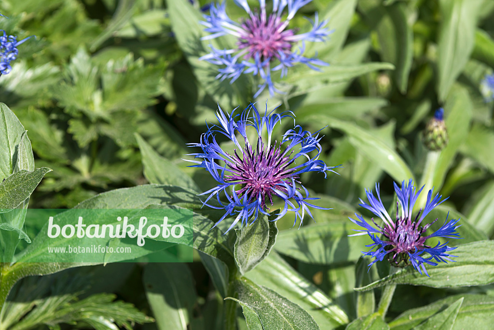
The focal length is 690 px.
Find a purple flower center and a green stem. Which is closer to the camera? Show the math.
Purple flower center: at (261, 171), depth ≈ 24.1 cm
Green stem: at (428, 175), depth ≈ 33.6 cm
Depths: 24.1 < 33.6
Closer: purple flower center
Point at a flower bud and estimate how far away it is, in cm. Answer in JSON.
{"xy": [435, 132], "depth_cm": 32.3}
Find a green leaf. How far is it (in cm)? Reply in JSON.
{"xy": [456, 140], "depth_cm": 35.3}
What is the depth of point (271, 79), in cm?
32.0
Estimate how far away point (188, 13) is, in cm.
33.7
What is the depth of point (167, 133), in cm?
39.6
